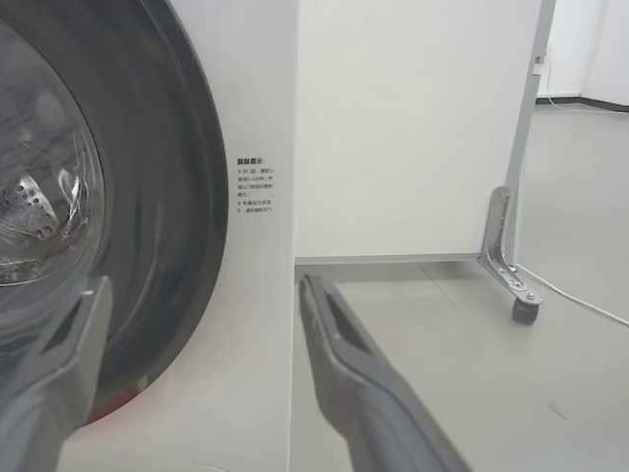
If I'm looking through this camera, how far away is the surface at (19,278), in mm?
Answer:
405 mm
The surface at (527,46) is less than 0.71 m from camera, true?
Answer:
No
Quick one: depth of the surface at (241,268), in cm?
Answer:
43.1 cm
